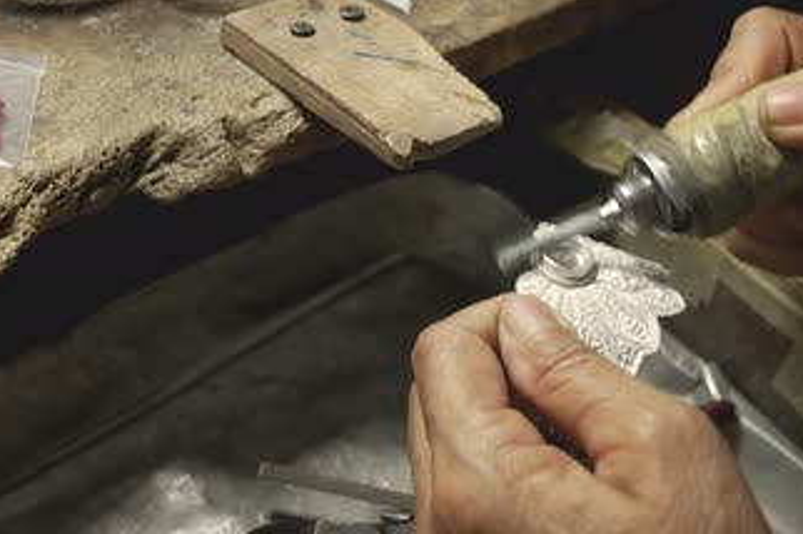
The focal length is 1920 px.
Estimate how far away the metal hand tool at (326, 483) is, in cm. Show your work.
Edges: (258, 467), (414, 504)
True size across the view ≈ 5.1 cm
Apparent size = sqrt((414 - 258)^2 + (504 - 467)^2) = 160 px
Distance from the camera = focal length * true size / apparent size = 1920 * 5.1 / 160 = 61.2 cm
